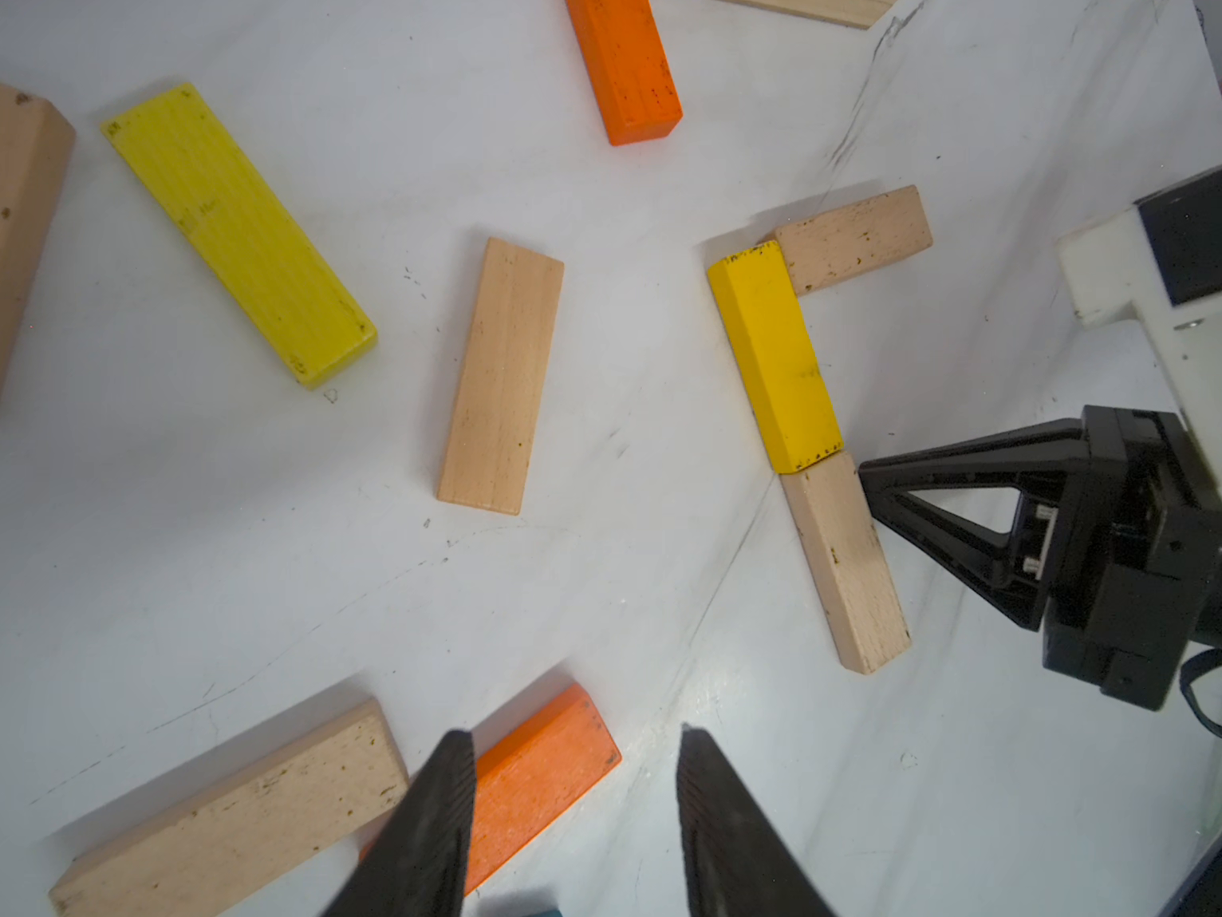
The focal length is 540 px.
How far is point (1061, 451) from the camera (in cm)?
18.4
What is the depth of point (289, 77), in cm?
18.5
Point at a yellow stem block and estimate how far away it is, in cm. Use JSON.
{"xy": [195, 170], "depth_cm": 16.2}
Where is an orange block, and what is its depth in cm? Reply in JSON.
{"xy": [614, 30], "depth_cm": 21.0}
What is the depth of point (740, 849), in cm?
6.8
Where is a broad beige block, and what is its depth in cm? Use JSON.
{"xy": [849, 566], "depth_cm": 23.2}
